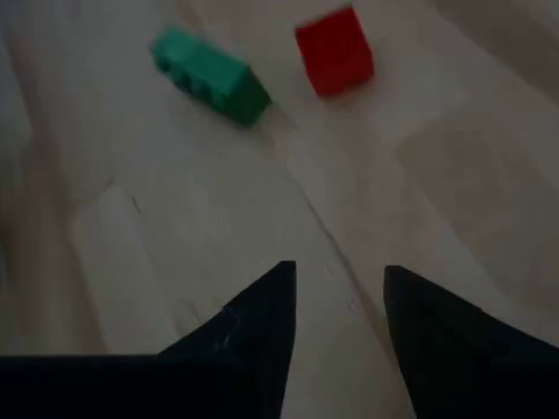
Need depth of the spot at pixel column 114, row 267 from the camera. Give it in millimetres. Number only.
221
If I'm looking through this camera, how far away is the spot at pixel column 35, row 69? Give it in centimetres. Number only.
30.1
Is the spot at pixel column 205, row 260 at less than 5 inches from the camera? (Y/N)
N.
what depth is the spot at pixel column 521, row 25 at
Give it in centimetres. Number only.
17.5
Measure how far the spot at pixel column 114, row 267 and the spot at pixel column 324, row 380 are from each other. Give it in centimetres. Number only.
13.3
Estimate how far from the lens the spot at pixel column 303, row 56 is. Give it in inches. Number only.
7.3
